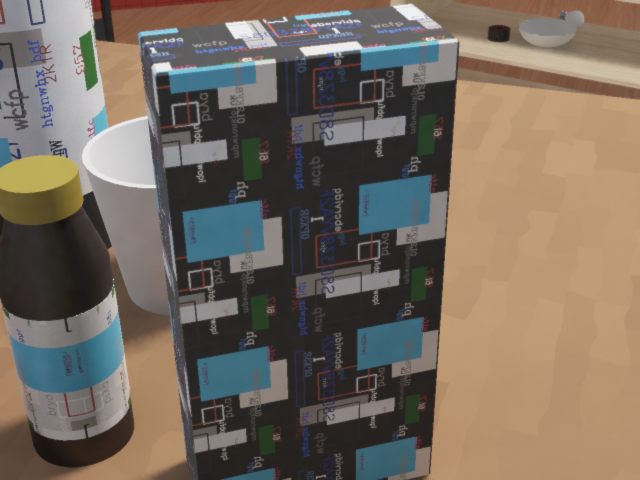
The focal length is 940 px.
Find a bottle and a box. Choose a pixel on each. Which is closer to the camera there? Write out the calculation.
Bottle: pixel (62, 315), depth ≈ 35.0 cm
Box: pixel (304, 237), depth ≈ 30.7 cm
Comparison: 30.7 < 35.0
Closer: box
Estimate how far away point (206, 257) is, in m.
0.300
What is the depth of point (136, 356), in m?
0.450
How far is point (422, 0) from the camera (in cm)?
200.6
